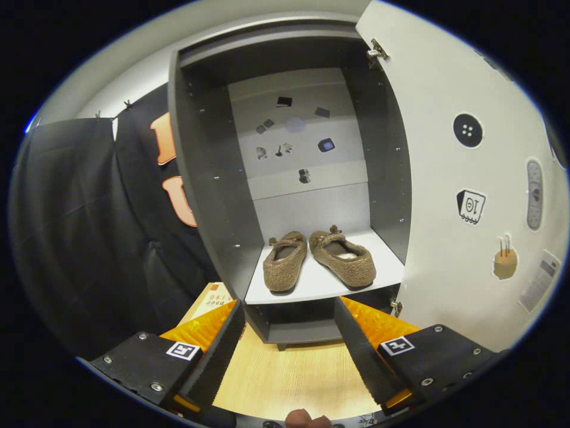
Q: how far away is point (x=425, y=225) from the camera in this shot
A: 9 inches
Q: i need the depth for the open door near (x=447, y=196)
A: 7 inches
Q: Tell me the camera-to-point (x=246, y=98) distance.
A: 18 inches
